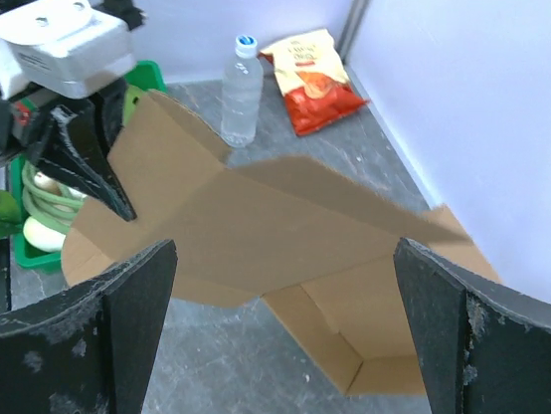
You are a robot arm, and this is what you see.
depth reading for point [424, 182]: 77.5 cm
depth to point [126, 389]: 10.7 cm
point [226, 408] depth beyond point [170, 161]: 25.0 cm
